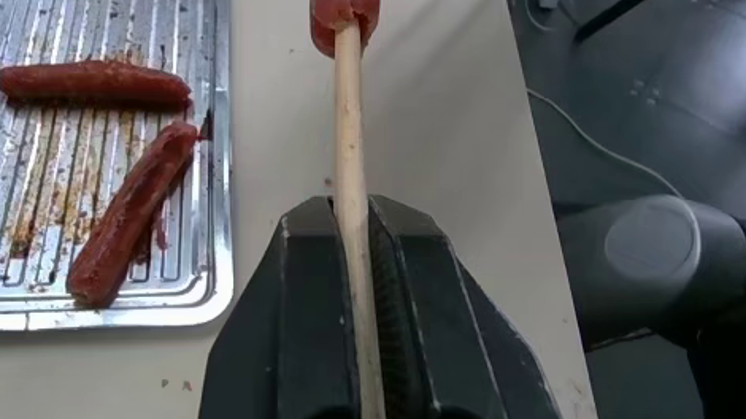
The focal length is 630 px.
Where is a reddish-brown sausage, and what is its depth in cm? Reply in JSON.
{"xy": [97, 273], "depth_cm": 23.4}
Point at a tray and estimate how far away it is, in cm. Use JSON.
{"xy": [5, 186], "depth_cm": 26.6}
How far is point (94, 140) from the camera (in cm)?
28.5
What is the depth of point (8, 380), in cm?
21.9
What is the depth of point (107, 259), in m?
0.24
